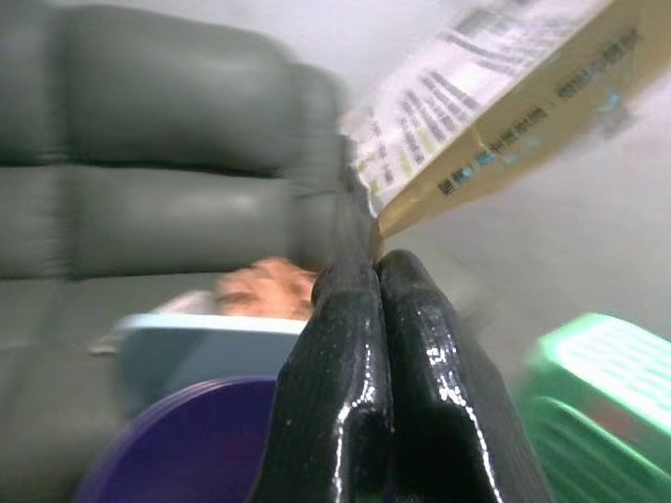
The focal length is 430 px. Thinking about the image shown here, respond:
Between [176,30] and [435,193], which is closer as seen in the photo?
[435,193]

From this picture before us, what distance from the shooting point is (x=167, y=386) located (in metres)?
0.495

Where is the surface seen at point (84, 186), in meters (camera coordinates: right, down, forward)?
(-0.559, -0.132, 0.945)

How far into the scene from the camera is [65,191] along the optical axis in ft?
3.083

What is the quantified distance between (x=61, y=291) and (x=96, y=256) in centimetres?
10.0

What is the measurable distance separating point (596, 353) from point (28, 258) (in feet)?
3.578

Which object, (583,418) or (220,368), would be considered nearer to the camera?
(220,368)

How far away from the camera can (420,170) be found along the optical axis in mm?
97

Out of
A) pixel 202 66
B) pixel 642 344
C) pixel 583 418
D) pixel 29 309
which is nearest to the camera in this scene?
pixel 583 418

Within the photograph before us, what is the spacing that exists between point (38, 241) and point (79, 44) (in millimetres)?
429

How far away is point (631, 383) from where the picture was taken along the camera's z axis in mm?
602

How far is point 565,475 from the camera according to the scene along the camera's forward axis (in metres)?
0.626

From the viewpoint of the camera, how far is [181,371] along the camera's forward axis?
0.490 m

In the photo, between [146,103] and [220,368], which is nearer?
[220,368]

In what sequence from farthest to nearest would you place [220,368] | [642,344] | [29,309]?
1. [29,309]
2. [642,344]
3. [220,368]

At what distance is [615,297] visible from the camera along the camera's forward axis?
89.9 cm

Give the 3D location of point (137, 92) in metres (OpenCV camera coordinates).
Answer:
(-0.432, -0.333, 0.929)

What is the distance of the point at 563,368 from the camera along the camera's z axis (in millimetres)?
620

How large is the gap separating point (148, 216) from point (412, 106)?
0.942 meters

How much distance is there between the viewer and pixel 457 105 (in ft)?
0.332

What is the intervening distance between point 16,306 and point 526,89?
101.7 cm

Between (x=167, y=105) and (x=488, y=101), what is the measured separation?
99.3cm

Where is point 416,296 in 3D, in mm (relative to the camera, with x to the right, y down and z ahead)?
(14, 8, 71)
